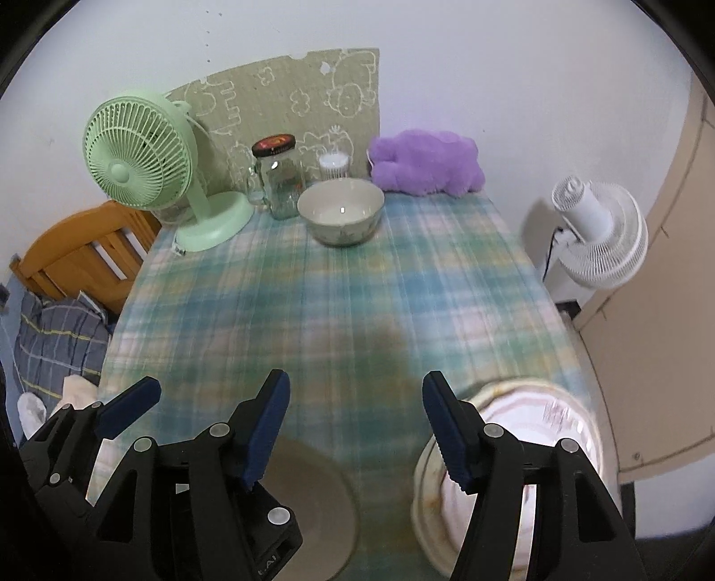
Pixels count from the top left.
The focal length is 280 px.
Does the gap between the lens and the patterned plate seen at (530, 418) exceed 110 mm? yes
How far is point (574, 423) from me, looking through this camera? 191 mm
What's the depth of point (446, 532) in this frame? 159 mm
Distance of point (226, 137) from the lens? 425 mm
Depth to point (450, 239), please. 408 mm
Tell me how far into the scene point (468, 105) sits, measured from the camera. 404 mm
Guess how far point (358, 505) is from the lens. 212 mm
